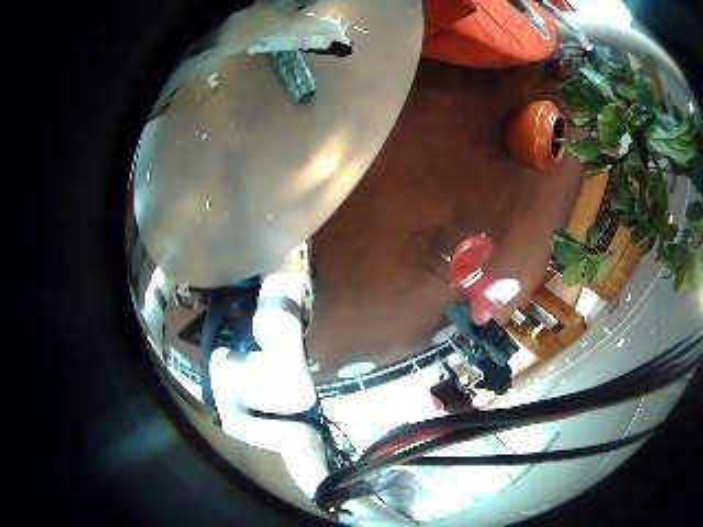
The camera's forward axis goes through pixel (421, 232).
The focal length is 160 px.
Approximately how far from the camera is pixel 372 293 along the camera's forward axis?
145.4 centimetres

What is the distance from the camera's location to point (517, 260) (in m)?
2.96

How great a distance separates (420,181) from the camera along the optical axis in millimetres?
1204

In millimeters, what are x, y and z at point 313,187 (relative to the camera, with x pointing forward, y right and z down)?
(249, -188, -77)

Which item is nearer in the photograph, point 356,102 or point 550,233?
point 356,102

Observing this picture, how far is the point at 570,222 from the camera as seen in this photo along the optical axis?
14.262ft

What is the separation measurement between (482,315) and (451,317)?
129.7 centimetres

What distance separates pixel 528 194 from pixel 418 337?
2740 millimetres

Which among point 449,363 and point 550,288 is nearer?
point 449,363

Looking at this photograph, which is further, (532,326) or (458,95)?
(532,326)

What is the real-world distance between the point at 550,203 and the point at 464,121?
8.987 feet

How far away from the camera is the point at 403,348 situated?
230.9 cm

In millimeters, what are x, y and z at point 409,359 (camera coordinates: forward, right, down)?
(2640, -218, 2411)

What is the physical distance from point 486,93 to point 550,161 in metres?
0.84

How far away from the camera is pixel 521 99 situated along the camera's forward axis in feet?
4.20

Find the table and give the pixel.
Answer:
(264,176)

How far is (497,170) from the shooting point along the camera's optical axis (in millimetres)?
1562

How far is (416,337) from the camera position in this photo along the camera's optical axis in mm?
2315
